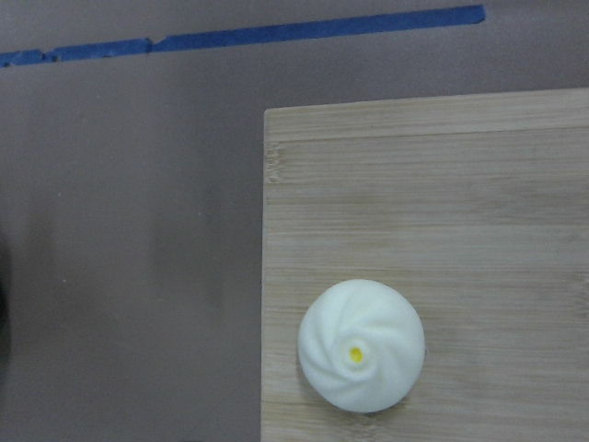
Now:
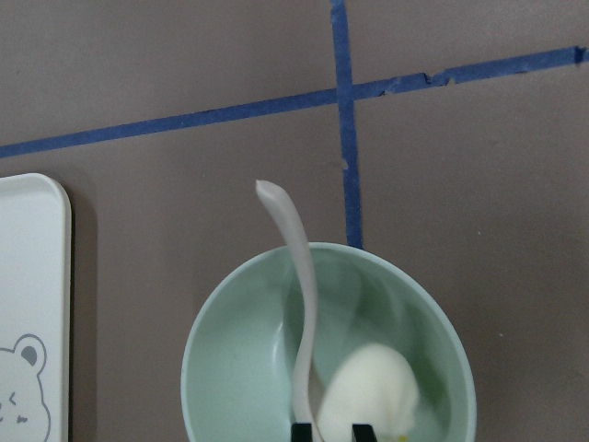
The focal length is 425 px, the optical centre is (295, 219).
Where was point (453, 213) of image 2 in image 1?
[46, 175]
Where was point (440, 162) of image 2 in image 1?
[41, 130]
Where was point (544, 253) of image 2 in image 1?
[103, 213]
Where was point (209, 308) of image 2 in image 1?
out of view
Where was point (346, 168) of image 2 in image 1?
out of view
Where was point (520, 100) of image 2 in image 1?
[103, 81]
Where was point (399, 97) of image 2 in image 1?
[19, 69]
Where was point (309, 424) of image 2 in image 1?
out of view
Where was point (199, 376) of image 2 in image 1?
out of view
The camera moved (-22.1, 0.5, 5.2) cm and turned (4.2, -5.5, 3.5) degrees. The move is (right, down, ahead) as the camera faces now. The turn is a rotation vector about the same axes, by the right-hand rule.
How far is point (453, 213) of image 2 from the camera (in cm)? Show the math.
In image 1: (46, 175)
Lens distortion: small
Corrected for the turn = (46, 175) rotated by (-4.2, 5.5, -3.5) degrees = (98, 221)
Shift in x = 98 - 453 = -355 px
Pixels from centre = 98 - 295 = -197 px
Depth = (focal length · move right - pixels from centre · move ahead) / shift = (425 · (-22.1) - (-197) · 5.2) / (-355) = (-9392.5 - (-1024.4)) / (-355) = -8368.1 / (-355) = 23.6 cm
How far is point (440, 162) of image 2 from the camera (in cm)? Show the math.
In image 1: (41, 130)
Lens distortion: small
Corrected for the turn = (41, 130) rotated by (-4.2, 5.5, -3.5) degrees = (92, 179)
Shift in x = 92 - 440 = -348 px
Pixels from centre = 92 - 295 = -203 px
Depth = (focal length · move right - pixels from centre · move ahead) / shift = (425 · (-22.1) - (-203) · 5.2) / (-348) = (-9392.5 - (-1055.6)) / (-348) = -8336.9 / (-348) = 24.0 cm
